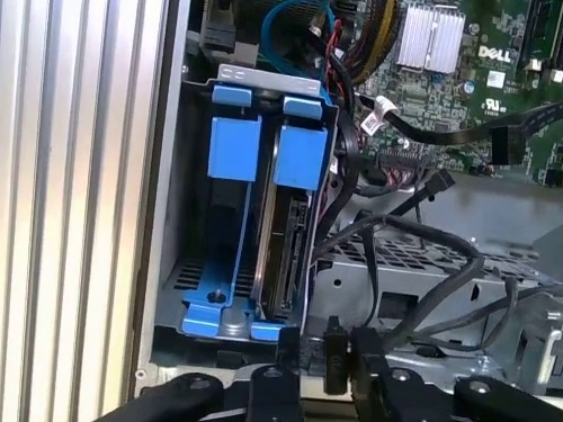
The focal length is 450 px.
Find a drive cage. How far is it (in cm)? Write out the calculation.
Position in the image: (257, 73)
Endpoints: (230, 340), (263, 72)
Apparent span = √((263 − 230)² + (340 − 72)²) = 270 px
Actual span ≈ 12.3 cm
Depth = focal length × actual span ÷ apparent span = 450 × 12.3 ÷ 270 = 20.5 cm
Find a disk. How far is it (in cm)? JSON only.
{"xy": [287, 252], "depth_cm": 20.9}
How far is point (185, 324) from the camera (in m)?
0.20
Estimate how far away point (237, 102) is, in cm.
18.6
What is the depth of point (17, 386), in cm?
35.6
